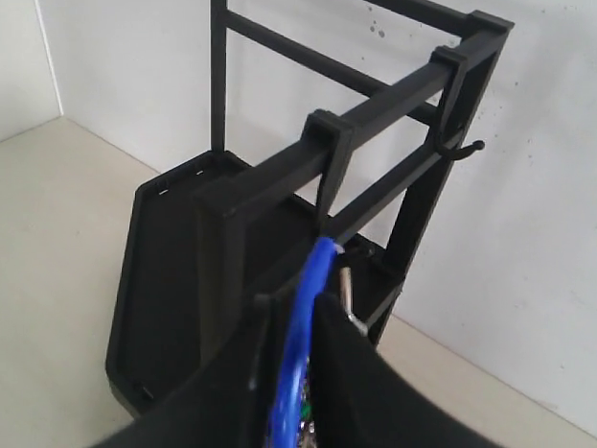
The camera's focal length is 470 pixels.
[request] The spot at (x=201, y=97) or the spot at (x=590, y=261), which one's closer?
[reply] The spot at (x=590, y=261)
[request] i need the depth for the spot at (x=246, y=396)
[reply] Roughly 0.074 m
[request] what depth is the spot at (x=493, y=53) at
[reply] Roughly 0.254 m
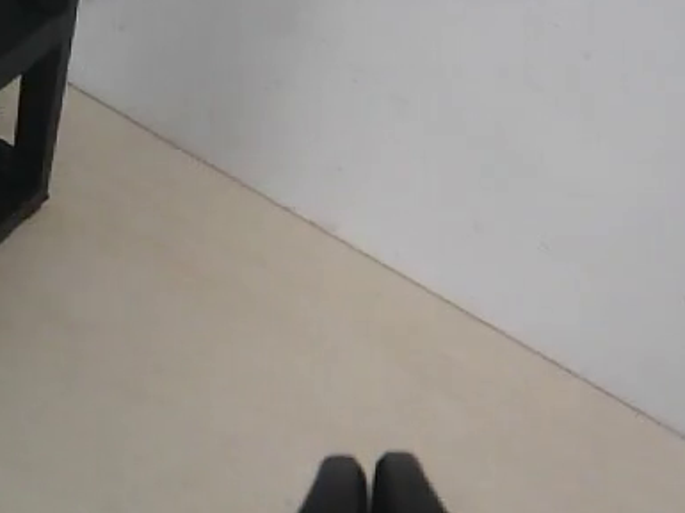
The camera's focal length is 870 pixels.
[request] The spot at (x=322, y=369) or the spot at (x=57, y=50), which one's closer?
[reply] The spot at (x=57, y=50)
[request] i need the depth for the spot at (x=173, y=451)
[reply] Roughly 0.539 m
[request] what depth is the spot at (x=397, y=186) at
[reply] Roughly 0.610 m
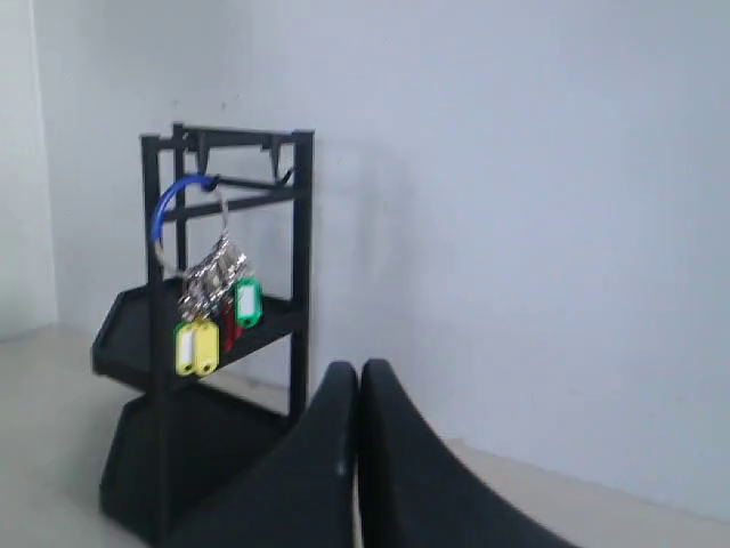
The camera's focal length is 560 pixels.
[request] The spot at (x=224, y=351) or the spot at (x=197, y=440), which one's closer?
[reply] The spot at (x=224, y=351)
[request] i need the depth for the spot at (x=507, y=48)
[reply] Roughly 0.610 m
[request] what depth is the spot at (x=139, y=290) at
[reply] Roughly 0.733 m
